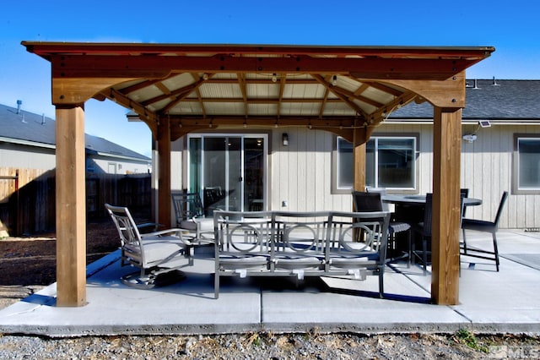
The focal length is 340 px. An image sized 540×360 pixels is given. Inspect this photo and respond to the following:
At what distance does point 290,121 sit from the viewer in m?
6.19

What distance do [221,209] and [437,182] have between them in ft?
17.6

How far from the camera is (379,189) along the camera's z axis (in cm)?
601

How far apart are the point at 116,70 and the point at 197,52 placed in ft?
2.54

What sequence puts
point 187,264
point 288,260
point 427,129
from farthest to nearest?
point 427,129
point 187,264
point 288,260

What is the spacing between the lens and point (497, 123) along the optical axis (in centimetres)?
746

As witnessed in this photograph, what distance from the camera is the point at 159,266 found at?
150 inches

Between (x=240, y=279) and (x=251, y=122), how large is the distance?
3147 mm

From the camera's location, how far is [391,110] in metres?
4.78

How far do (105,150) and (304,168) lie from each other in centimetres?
1140

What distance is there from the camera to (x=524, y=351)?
2523 millimetres

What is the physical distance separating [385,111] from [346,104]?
701 millimetres

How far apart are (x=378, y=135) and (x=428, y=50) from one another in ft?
16.2

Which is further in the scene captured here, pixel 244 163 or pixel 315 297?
pixel 244 163

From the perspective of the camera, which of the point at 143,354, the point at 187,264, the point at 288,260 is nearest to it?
the point at 143,354

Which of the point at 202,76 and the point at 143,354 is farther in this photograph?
the point at 202,76

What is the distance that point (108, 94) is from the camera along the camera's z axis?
395 centimetres

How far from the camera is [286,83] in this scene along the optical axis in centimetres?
476

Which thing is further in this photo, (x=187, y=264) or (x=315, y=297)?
(x=187, y=264)

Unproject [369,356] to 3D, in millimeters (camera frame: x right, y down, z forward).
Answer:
(719, 1276, 2445)

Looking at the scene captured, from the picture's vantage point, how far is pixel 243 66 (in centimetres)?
319

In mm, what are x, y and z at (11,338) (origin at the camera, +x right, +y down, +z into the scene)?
(-2027, 1240, 2643)

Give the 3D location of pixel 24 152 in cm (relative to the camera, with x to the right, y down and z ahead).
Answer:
(-761, -85, 1043)
